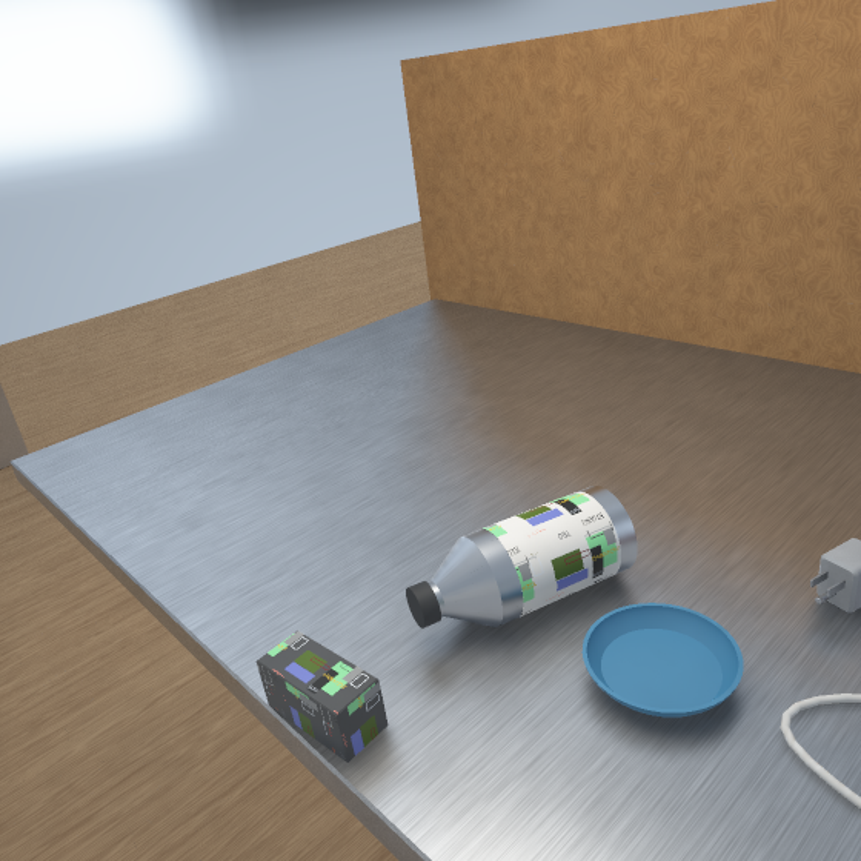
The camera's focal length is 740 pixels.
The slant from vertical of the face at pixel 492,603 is 5°.
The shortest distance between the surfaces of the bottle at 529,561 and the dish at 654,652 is 1.2 inches.
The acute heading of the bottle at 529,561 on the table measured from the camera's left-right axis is 26°.
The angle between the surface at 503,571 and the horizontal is 50°.
